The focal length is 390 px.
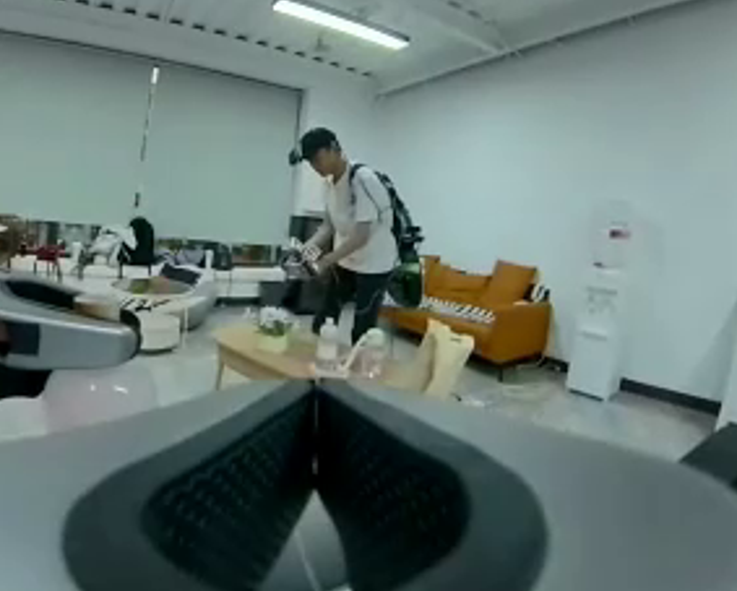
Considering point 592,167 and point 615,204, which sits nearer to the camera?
point 615,204

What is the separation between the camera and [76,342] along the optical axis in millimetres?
192

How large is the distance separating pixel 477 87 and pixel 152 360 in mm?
3576

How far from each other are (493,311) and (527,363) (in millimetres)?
727

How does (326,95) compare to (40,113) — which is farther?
(326,95)

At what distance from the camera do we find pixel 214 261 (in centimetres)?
392.0

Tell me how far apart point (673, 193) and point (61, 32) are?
5222 millimetres

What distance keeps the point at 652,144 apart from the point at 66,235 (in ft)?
16.31

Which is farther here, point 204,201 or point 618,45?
point 204,201

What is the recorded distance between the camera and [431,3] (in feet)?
7.88

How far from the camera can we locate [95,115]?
2.96 meters

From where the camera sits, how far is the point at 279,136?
4057 mm

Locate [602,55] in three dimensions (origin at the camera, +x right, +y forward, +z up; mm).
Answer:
(1831, 2400, 1662)

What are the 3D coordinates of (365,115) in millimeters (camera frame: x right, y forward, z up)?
(4, 4366, 2127)

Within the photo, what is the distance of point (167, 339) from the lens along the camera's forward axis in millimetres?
2599

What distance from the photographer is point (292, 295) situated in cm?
415.1

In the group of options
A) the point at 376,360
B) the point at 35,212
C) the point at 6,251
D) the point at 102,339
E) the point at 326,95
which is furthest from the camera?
the point at 326,95

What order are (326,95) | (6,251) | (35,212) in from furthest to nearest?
(326,95), (35,212), (6,251)

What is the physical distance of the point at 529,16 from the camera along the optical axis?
2.58 meters

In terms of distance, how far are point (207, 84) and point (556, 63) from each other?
3.38 m

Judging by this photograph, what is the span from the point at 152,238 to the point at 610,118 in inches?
163.13

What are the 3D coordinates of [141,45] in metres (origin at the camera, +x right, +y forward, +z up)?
(-2.195, 2.882, 2.333)

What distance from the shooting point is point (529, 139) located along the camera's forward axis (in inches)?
118.83
